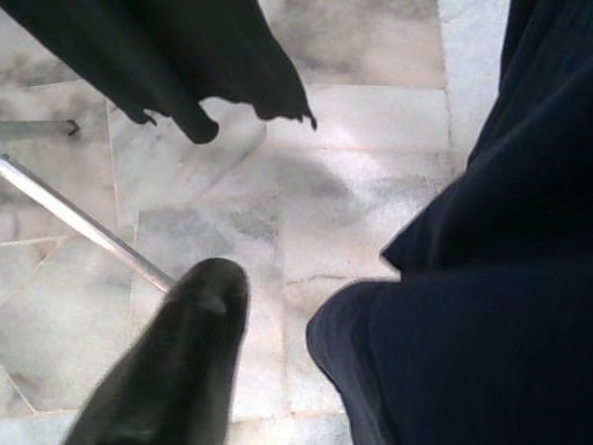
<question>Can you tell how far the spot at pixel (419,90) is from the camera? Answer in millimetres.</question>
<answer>789 mm.</answer>
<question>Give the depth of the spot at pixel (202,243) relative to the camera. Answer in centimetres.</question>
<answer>80.8 cm.</answer>
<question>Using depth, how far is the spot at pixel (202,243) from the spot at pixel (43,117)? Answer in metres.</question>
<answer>0.479 m.</answer>
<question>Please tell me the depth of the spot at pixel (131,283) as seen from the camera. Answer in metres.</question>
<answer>0.816 m.</answer>
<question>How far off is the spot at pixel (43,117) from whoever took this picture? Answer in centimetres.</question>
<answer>99.0 cm.</answer>
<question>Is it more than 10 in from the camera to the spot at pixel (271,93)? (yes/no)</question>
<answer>Yes.</answer>
